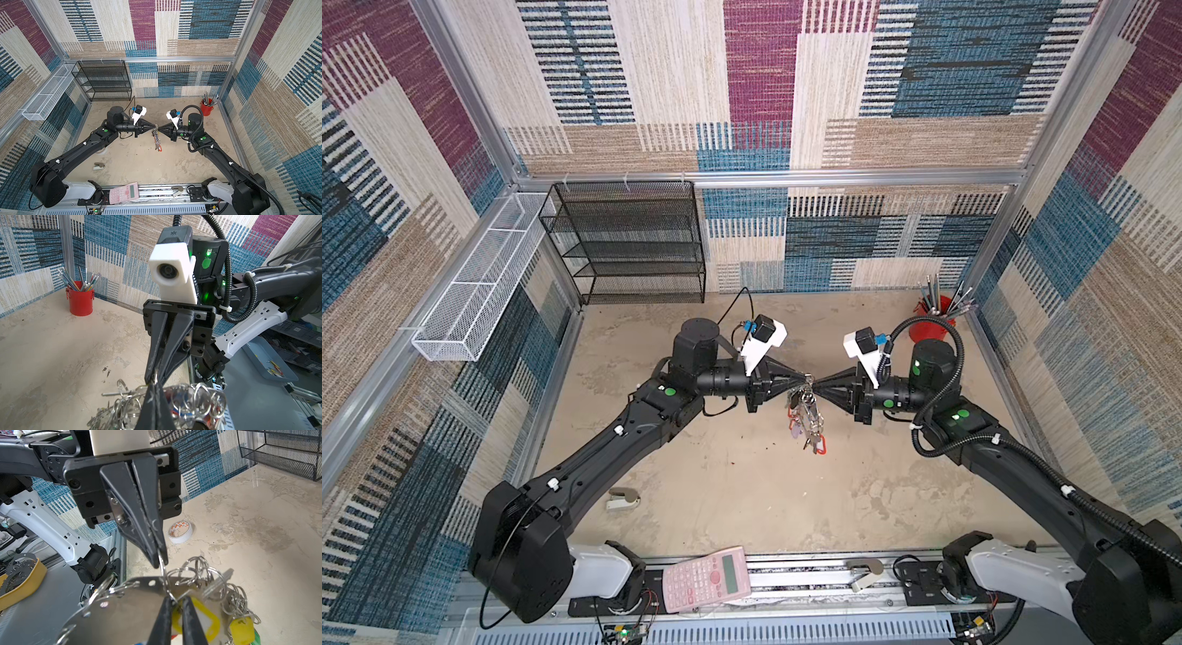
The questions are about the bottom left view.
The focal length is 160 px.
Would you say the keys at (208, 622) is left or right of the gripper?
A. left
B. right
B.

